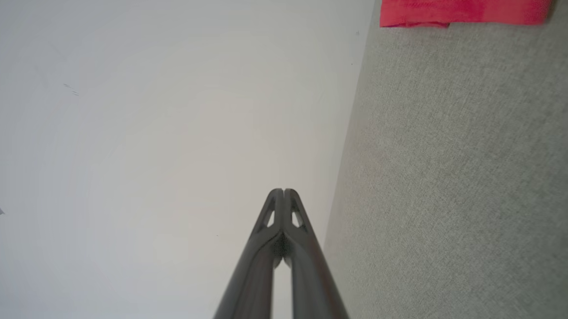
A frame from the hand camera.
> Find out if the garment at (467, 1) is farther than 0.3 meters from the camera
No.
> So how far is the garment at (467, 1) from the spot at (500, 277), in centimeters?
16.7 centimeters.
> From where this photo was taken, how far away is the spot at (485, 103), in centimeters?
14.2 centimeters.
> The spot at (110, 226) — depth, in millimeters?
707 millimeters.
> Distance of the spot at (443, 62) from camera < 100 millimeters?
No.
